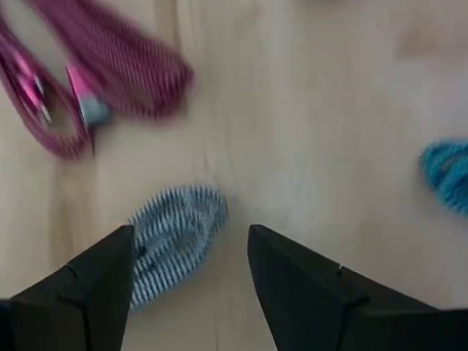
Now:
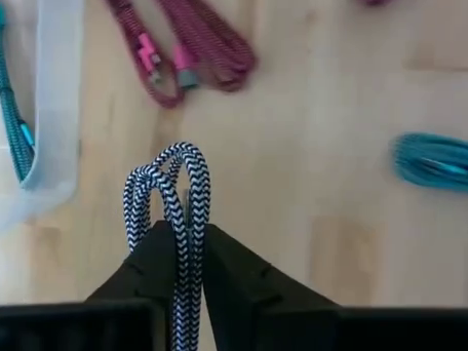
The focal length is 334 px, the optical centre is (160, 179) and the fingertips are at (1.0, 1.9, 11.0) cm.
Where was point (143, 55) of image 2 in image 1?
[23, 84]
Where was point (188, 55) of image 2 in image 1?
[90, 77]
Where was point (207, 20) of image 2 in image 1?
[112, 27]
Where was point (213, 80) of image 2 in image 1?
[133, 107]
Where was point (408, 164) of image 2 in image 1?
[456, 186]
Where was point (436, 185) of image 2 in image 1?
out of view
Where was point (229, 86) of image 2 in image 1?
[157, 113]
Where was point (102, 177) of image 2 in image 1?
out of view
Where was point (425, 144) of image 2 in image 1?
[465, 156]
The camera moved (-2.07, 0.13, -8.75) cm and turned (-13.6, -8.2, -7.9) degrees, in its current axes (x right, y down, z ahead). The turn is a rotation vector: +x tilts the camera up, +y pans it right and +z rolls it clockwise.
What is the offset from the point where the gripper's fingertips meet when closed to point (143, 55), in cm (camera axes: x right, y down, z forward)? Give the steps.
Same point in image 1: (23, 84)
Lens distortion: small
With the camera's turn undone = (23, 84) rotated by (13.6, 8.2, 7.9) degrees = (85, -19)
Shift in y = -19 - 55 = -74 px
Pixels from centre = -19 - 179 = -198 px
Depth = (focal length * move down - pixels from centre * move ahead) / shift = (334 * 0.13 - (-198) * (-8.75)) / (-74) = (43.42 - 1732.5) / (-74) = -1689.08 / (-74) = 22.8 cm
Right of the camera = (x - centre x) * depth / focal length = (143 - 160) * 22.8 / 334 = -1.2 cm
Down from the camera = (y - centre y) * depth / focal length = (55 - 179) * 22.8 / 334 = -8.5 cm
From the fingertips = (right, down, depth) - fingertips = (-1.2, -8.5, 22.8) - (1.0, 1.9, 11.0) = (-2.2, -10.4, 11.8) cm
If I closed now, would that point be between the fingertips? no
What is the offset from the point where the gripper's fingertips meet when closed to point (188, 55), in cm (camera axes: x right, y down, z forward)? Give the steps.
Same point in image 1: (90, 77)
Lens distortion: small
With the camera's turn undone = (90, 77) rotated by (13.6, 8.2, 7.9) degrees = (156, -22)
Shift in y = -22 - 55 = -77 px
Pixels from centre = -22 - 179 = -201 px
Depth = (focal length * move down - pixels from centre * move ahead) / shift = (334 * 0.13 - (-201) * (-8.75)) / (-77) = (43.42 - 1758.75) / (-77) = -1715.33 / (-77) = 22.3 cm
Right of the camera = (x - centre x) * depth / focal length = (188 - 160) * 22.3 / 334 = 1.9 cm
Down from the camera = (y - centre y) * depth / focal length = (55 - 179) * 22.3 / 334 = -8.3 cm
From the fingertips = (right, down, depth) - fingertips = (1.9, -8.3, 22.3) - (1.0, 1.9, 11.0) = (0.9, -10.2, 11.3) cm
If I closed now, would that point be between the fingertips? no
